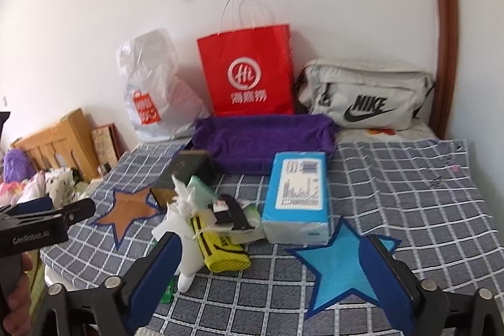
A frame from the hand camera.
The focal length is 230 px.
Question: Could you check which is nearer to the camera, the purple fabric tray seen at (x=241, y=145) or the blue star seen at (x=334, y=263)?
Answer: the blue star

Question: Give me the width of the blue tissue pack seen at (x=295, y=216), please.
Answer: 8.9 cm

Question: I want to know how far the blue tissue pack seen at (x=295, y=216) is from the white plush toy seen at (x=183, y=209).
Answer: 15.1 cm

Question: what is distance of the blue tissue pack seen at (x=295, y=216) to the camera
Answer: 29.8 cm

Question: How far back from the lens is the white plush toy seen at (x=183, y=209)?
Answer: 29.5 cm

